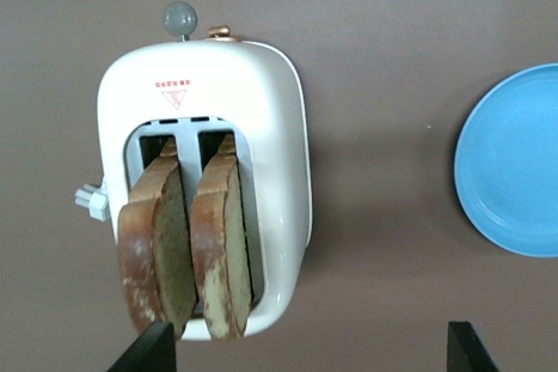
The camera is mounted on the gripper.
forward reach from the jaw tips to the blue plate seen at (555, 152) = 0.32 m
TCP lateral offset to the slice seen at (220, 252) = Left 0.06 m
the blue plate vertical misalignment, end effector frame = Up 0.04 m
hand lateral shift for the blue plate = Right 0.23 m
